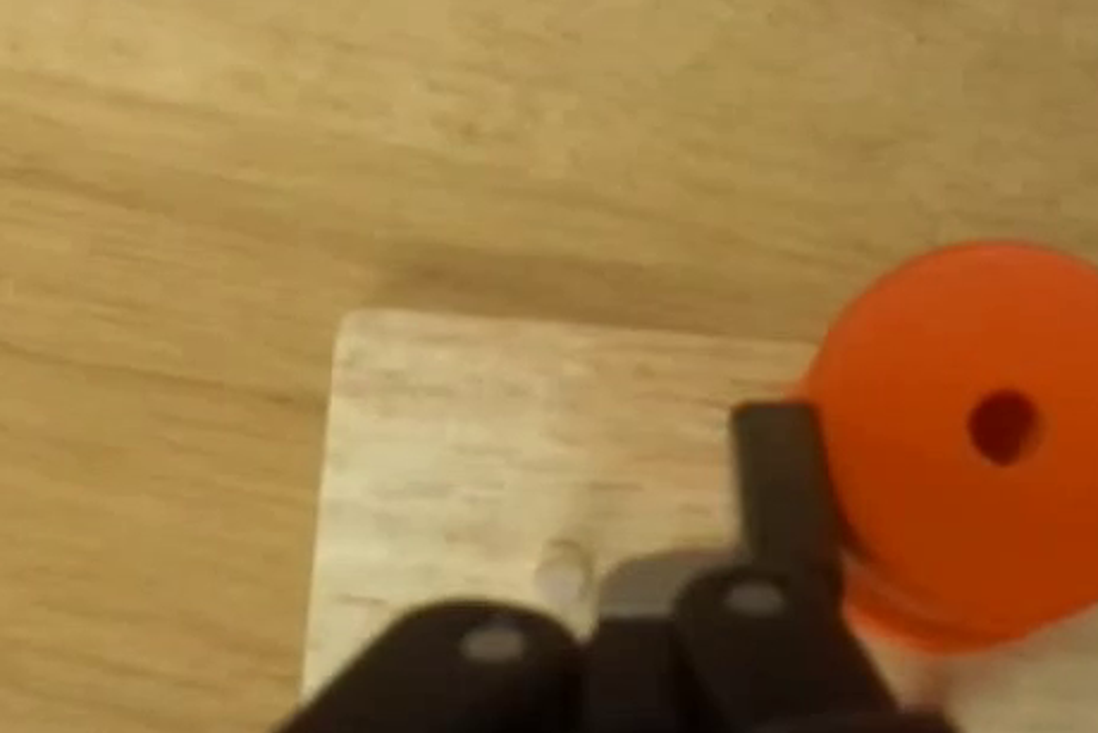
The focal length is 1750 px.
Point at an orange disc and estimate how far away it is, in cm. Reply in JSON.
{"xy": [998, 399], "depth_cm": 16.3}
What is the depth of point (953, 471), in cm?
16.0
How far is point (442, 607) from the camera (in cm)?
12.1
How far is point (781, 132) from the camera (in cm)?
20.6
